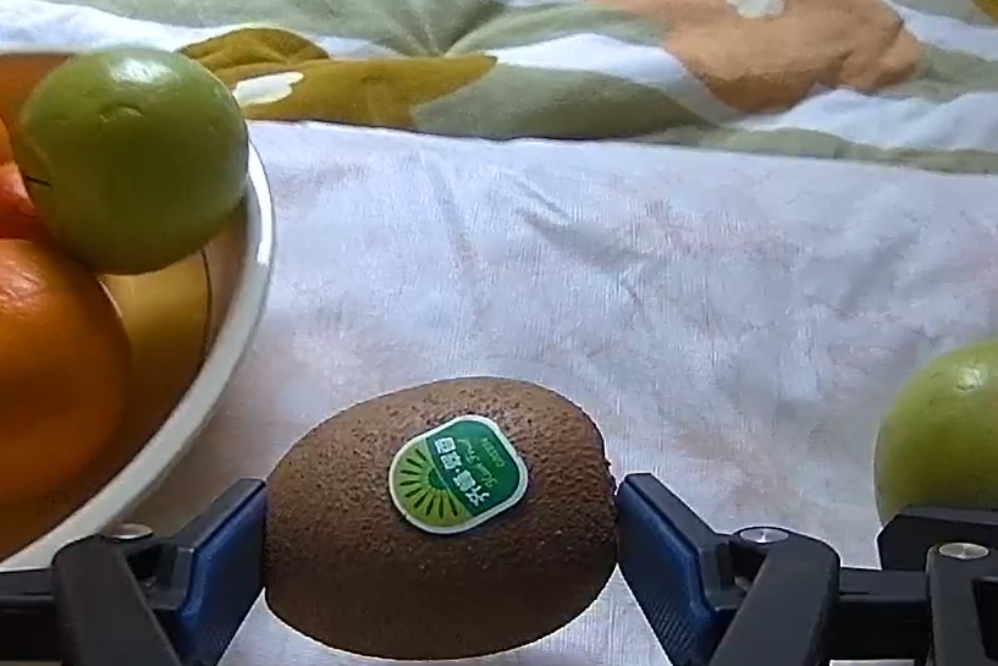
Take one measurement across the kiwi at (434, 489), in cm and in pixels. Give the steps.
Real size: about 4.5 cm
Opposite edges: (428, 383), (446, 658)
Size in the image = sqrt((446 - 428)^2 + (658 - 383)^2) = 276 px
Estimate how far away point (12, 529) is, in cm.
17.7
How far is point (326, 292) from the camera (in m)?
0.241
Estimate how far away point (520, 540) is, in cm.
13.3
